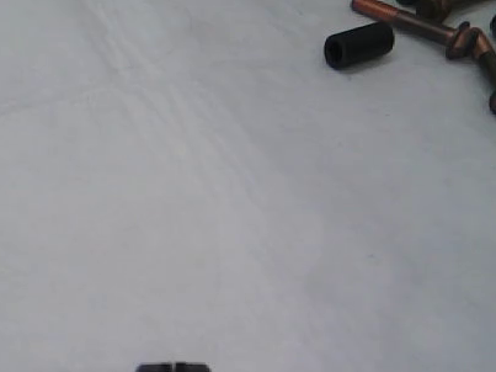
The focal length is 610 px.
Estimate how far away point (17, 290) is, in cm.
23.6
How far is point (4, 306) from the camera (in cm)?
23.1
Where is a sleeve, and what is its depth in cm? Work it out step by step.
Location: (360, 46)
Edge pixels: (325, 56), (393, 35)
Size in the image = √((393 − 325)² + (56 − 35)²) = 71 px
True size ≈ 3.9 cm
Depth = focal length × true size ÷ size in the image = 610 × 3.9 ÷ 71 = 33.5 cm
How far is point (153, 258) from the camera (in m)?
0.25
